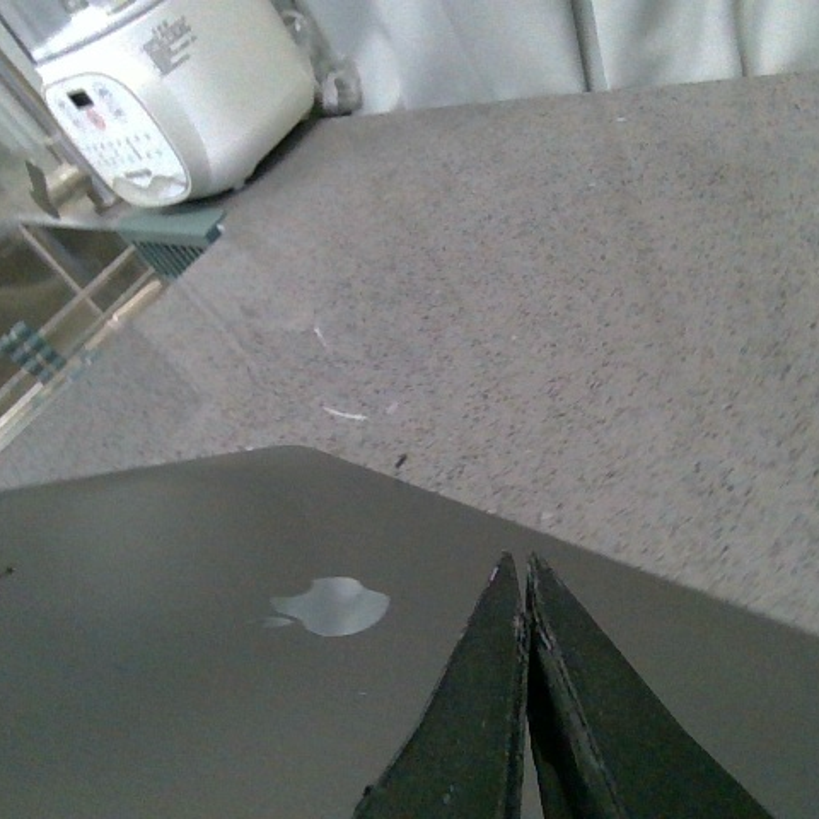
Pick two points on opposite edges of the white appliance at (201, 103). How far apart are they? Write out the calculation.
Real span ~ 25.2 cm
Opposite edges: (46, 103), (311, 103)
Span in pixels = 311 - 46 = 265 px
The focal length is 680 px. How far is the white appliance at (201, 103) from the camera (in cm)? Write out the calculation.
Depth = focal length * real span / span in pixels = 680 * 25.2 / 265 = 64.7 cm
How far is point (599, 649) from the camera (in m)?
0.078
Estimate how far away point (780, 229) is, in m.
0.348
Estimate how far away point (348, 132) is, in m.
0.712
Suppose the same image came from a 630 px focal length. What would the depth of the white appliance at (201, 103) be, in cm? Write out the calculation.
Depth = focal length * real span / span in pixels = 630 * 25.2 / 265 = 59.9 cm
